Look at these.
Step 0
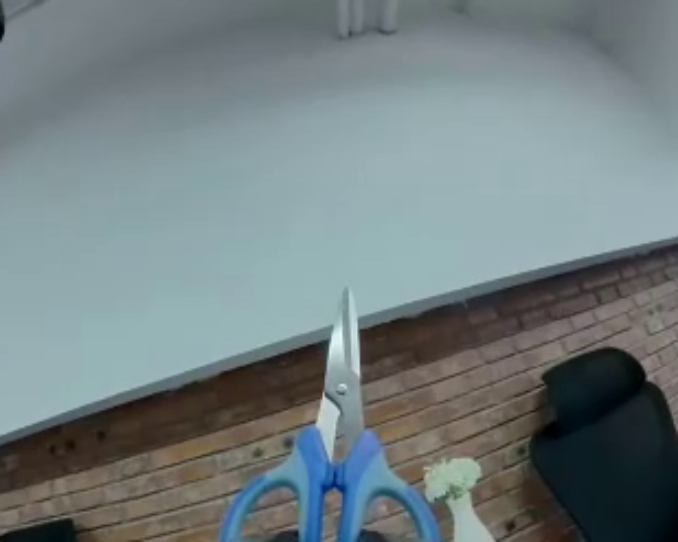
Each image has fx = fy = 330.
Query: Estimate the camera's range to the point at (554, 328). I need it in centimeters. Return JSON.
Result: {"value_cm": 95.5}
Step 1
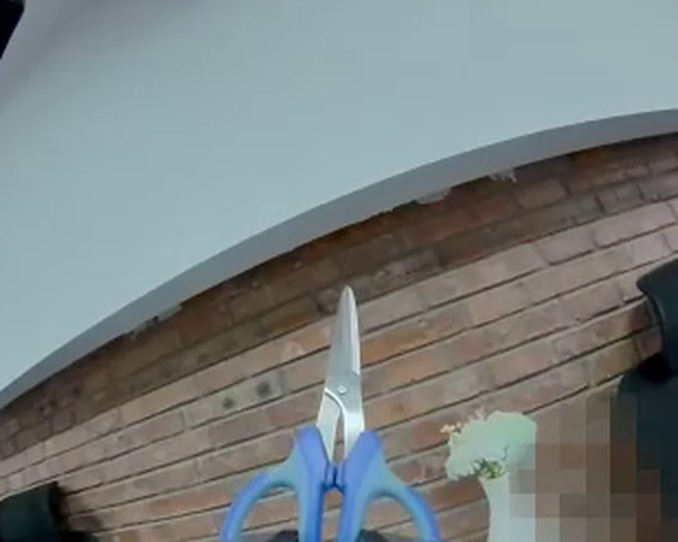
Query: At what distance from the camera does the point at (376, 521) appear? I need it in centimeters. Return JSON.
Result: {"value_cm": 47.4}
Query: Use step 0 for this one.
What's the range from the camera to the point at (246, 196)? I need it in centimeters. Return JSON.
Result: {"value_cm": 97.7}
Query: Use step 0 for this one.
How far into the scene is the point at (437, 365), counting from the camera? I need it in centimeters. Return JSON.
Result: {"value_cm": 87.5}
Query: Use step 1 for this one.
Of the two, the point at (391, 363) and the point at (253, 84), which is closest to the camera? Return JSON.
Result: {"value": "point at (391, 363)"}
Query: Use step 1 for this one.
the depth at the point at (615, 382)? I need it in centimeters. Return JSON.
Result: {"value_cm": 48.6}
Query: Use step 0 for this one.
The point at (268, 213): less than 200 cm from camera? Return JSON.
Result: {"value": true}
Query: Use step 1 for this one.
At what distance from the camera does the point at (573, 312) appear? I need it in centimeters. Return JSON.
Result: {"value_cm": 54.5}
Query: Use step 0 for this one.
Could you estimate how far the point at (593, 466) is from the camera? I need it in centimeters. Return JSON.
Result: {"value_cm": 62.7}
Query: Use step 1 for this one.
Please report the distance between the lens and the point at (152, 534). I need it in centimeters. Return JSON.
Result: {"value_cm": 53.0}
